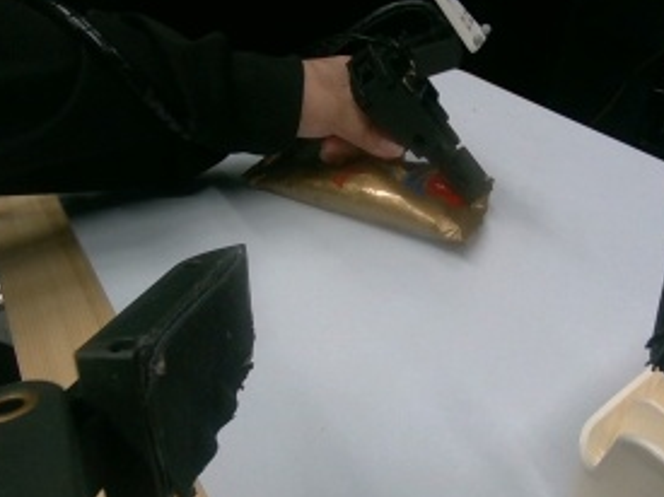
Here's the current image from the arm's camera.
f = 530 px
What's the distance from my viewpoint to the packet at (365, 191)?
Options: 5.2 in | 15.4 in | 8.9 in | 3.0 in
15.4 in
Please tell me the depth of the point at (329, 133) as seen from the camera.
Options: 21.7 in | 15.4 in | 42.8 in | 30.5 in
15.4 in
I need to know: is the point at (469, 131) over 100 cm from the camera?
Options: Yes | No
No
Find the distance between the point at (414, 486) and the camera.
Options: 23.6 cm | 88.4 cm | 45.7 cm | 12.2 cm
23.6 cm
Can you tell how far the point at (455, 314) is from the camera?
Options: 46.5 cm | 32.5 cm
32.5 cm
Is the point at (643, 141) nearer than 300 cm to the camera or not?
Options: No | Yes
Yes
